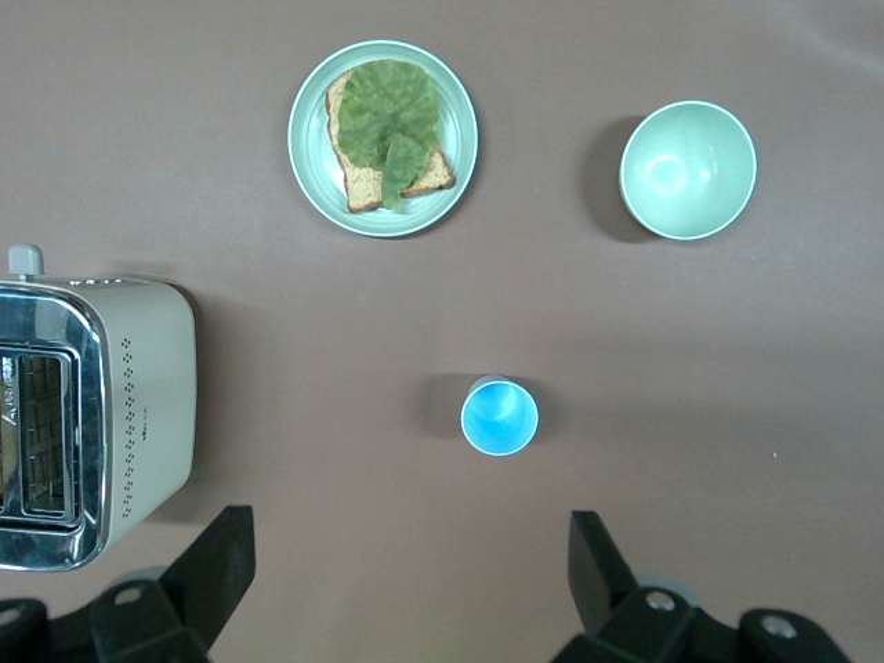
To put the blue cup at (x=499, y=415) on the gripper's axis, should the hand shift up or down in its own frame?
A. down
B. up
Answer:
A
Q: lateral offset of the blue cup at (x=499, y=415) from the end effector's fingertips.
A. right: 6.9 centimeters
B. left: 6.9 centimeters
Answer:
A
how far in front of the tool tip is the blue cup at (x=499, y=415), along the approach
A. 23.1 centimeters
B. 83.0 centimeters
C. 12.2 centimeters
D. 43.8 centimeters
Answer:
D
